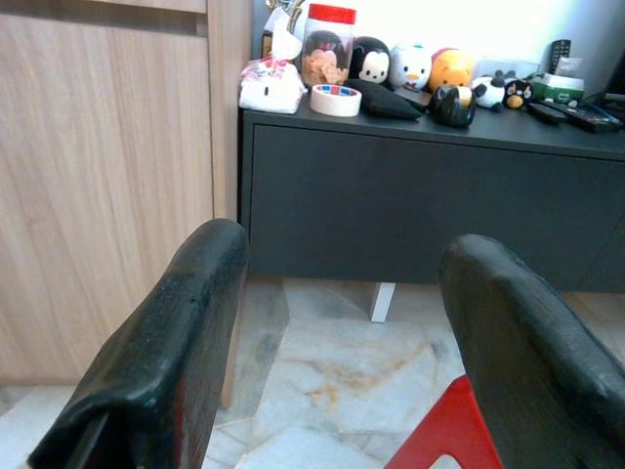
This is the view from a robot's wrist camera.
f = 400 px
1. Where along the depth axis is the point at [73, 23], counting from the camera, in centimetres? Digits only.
40.7
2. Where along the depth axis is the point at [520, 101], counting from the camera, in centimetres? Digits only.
92.7
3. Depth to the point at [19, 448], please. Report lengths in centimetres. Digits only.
68.7
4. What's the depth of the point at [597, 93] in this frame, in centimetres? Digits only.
102.6
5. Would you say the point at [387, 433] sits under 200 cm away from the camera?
yes
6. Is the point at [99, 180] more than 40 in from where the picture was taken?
no
